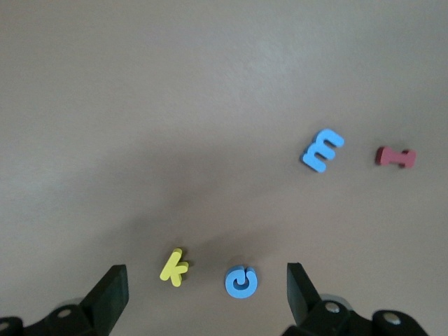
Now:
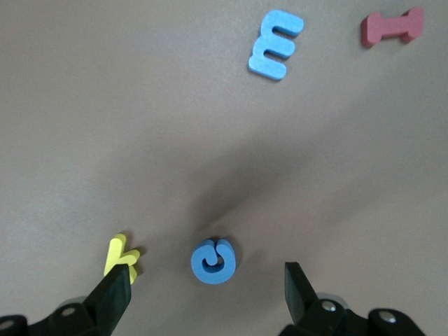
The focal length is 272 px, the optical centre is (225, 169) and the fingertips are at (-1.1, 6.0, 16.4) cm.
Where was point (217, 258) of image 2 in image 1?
[245, 280]
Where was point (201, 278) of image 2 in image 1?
[230, 292]
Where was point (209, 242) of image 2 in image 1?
[241, 268]
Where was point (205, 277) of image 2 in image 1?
[233, 292]
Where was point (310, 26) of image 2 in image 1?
[346, 143]
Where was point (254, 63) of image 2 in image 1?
[306, 158]
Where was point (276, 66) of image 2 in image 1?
[320, 164]
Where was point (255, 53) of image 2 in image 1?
[309, 152]
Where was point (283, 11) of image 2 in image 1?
[333, 131]
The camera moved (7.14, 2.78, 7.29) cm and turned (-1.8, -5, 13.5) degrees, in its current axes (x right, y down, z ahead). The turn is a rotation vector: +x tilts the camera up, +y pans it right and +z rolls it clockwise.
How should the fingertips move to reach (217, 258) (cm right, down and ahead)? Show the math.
In image 1: (245, 280)
Lens distortion: small
Without the rotation = (245, 280) rotated by (1.8, 5, -13.5) degrees = (293, 261)
Shift in x = 293 − 217 = 76 px
Pixels from centre = 293 − 225 = 68 px
Depth = (focal length × move right − pixels from centre × move ahead) / shift = (272 × 7.14 − 68 × 7.29) / 76 = (1942.08 − 495.72) / 76 = 1446.36 / 76 = 19.0 cm
Right of the camera = (x − centre x) × depth / focal length = (217 − 225) × 19.0 / 272 = -0.6 cm
Down from the camera = (y − centre y) × depth / focal length = (258 − 169) × 19.0 / 272 = 6.2 cm
From the fingertips = (right, down, depth) − fingertips = (-0.6, 6.2, 19.0) − (-1.1, 6.0, 16.4) = (0.5, 0.2, 2.6) cm
Between the fingers? no
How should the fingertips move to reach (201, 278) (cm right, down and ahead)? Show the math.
In image 1: (230, 292)
Lens distortion: small
Without the rotation = (230, 292) rotated by (1.8, 5, -13.5) degrees = (281, 276)
Shift in x = 281 − 201 = 80 px
Pixels from centre = 281 − 225 = 56 px
Depth = (focal length × move right − pixels from centre × move ahead) / shift = (272 × 7.14 − 56 × 7.29) / 80 = (1942.08 − 408.24) / 80 = 1533.84 / 80 = 19.2 cm
Right of the camera = (x − centre x) × depth / focal length = (201 − 225) × 19.2 / 272 = -1.7 cm
Down from the camera = (y − centre y) × depth / focal length = (278 − 169) × 19.2 / 272 = 7.7 cm
From the fingertips = (right, down, depth) − fingertips = (-1.7, 7.7, 19.2) − (-1.1, 6.0, 16.4) = (-0.6, 1.7, 2.8) cm
Between the fingers? no
